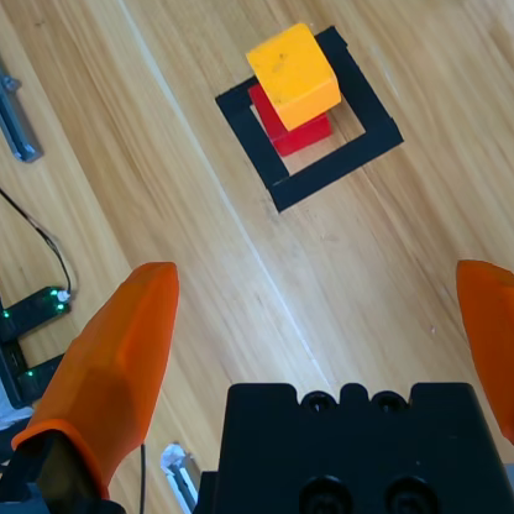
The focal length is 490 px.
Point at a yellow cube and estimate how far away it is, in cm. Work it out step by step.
Location: (294, 73)
Opposite edges: (274, 37), (318, 115)
Apparent size = √((318 − 274)² + (115 − 37)²) = 90 px
Physical size ≈ 5.0 cm
Depth = focal length × physical size ÷ apparent size = 490 × 5.0 ÷ 90 = 27.2 cm
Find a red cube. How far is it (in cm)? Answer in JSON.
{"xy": [287, 141], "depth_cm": 33.8}
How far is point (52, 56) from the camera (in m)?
0.389
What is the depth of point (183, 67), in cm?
37.1
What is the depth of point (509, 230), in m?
0.325
